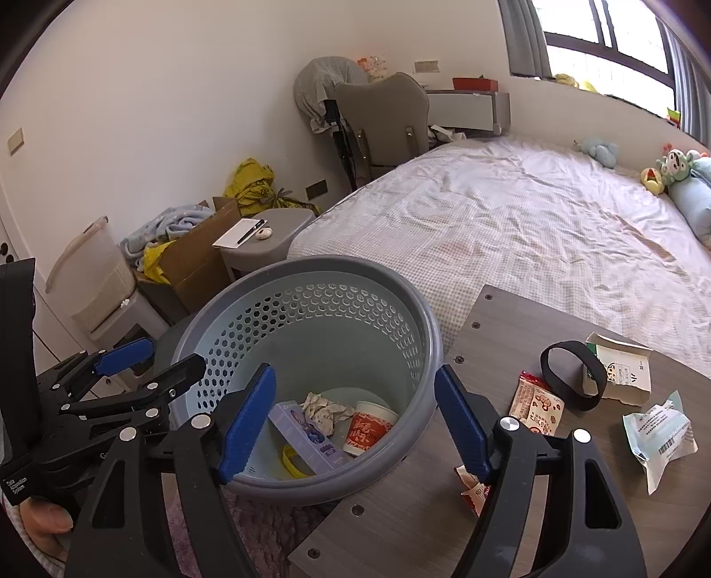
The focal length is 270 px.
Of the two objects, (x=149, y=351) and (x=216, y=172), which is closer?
(x=149, y=351)

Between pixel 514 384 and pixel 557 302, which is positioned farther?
pixel 557 302

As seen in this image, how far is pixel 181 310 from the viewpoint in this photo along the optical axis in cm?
107.2

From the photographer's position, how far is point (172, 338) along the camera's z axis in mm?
734

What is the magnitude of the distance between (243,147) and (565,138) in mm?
1765

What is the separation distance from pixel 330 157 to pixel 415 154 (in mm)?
652

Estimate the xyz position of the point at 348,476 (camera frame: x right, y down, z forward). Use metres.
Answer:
(-0.005, 0.110, 0.143)

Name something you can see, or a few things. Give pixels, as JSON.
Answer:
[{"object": "wooden table", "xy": [538, 511]}]

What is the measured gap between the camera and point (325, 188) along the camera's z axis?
1.669 metres

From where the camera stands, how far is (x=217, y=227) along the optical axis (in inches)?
36.08

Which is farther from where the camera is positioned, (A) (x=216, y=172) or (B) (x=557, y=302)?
(A) (x=216, y=172)

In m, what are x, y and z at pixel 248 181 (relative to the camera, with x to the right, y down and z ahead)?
(-0.516, -0.558, 1.151)

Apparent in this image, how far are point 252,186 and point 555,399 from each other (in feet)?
4.408

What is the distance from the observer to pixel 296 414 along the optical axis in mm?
379

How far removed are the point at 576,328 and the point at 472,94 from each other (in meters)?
1.224

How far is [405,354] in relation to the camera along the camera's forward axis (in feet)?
0.979

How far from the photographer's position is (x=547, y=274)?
397mm

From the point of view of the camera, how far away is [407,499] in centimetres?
14.5
